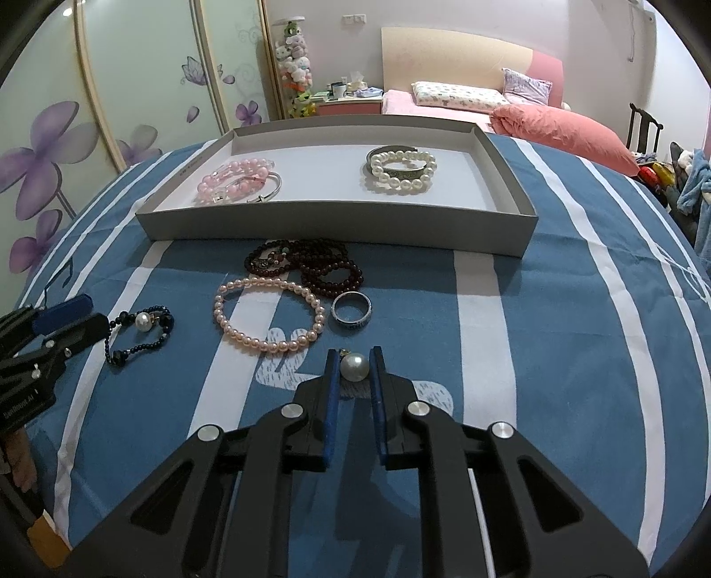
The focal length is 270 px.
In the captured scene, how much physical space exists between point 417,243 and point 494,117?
146.3 centimetres

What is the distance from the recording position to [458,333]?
0.134m

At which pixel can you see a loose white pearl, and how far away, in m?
(354, 367), 0.117 m

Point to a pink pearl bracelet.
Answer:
(268, 315)

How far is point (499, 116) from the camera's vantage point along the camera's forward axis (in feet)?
3.492

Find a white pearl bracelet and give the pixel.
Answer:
[402, 171]

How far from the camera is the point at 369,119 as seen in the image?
0.286m

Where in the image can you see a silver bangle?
(268, 189)

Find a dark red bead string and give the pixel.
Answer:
(310, 262)

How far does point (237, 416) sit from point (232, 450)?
56 mm

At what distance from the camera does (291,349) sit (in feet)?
0.439

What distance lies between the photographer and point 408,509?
0.083 meters

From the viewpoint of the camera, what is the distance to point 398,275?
0.529 feet

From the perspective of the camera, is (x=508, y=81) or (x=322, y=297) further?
(x=508, y=81)

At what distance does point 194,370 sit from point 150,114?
1.276m

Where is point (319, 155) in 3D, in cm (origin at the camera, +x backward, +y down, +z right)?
(-28.0, -15.0, -4.0)

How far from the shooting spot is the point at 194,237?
0.198 metres

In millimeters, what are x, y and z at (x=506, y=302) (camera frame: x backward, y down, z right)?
(-143, 8, 88)

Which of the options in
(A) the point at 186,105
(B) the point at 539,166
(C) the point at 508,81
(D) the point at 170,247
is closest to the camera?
(D) the point at 170,247

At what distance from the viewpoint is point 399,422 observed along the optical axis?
74mm

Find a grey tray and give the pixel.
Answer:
(333, 224)

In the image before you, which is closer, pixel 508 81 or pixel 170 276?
pixel 170 276

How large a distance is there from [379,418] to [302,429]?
2.3 cm
